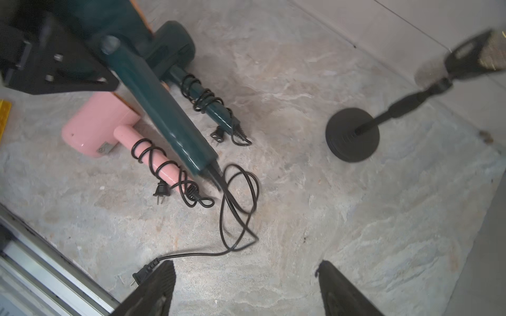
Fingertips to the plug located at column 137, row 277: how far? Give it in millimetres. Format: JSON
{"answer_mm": 331}

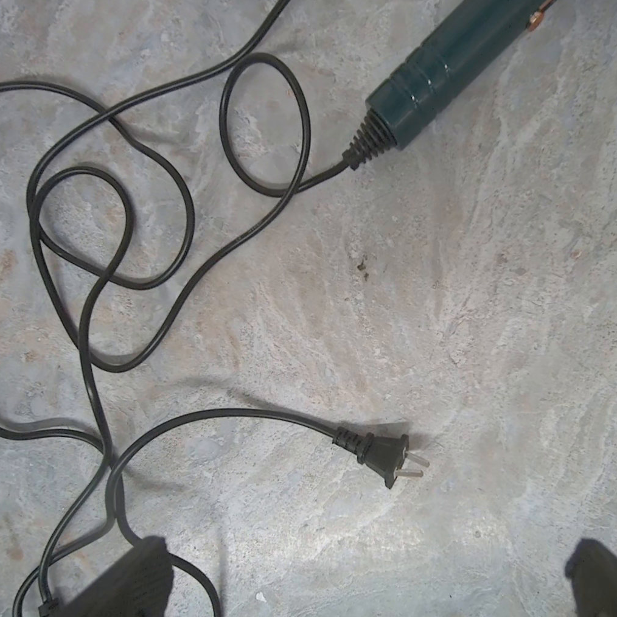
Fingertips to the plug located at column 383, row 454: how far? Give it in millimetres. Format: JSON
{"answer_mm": 150}

